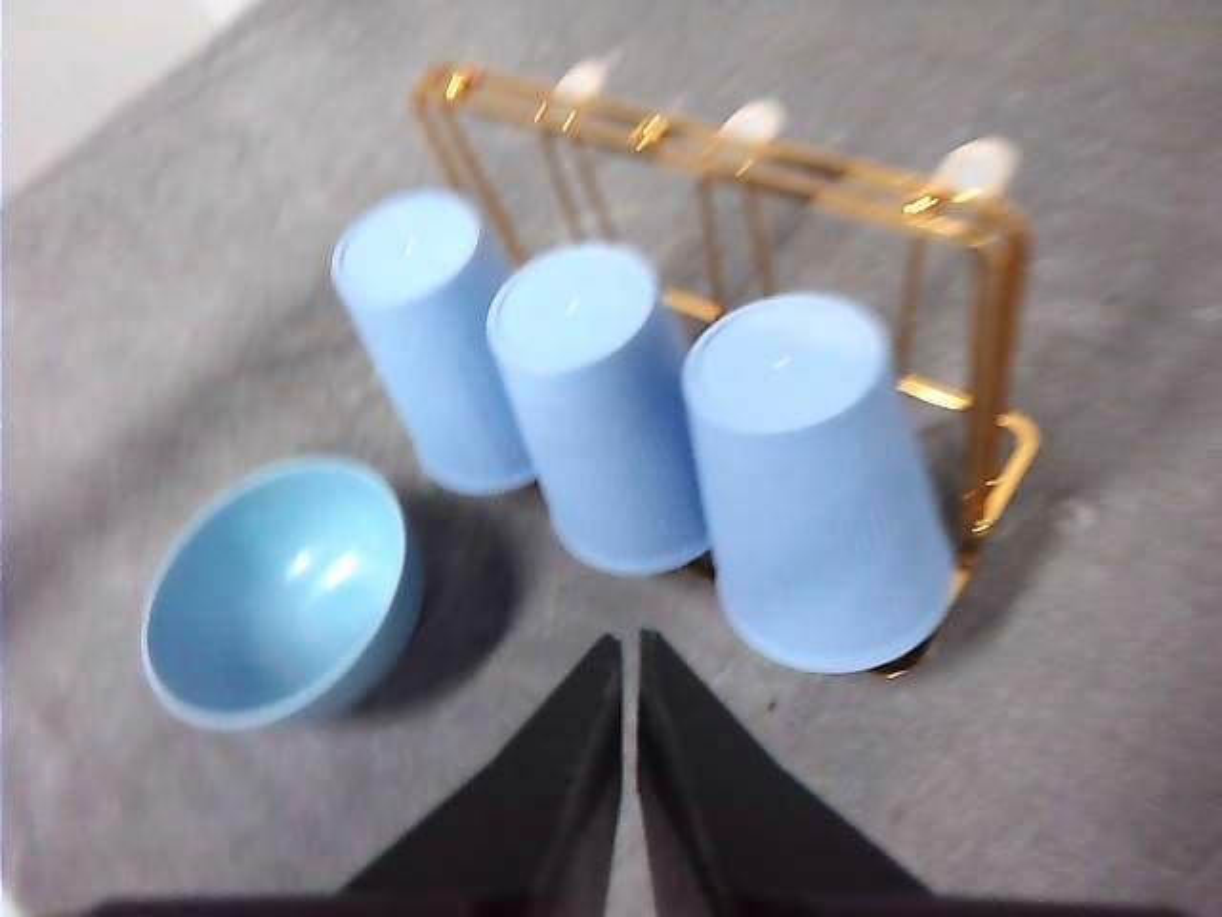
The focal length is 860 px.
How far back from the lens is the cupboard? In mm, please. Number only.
242

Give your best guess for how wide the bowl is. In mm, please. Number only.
118

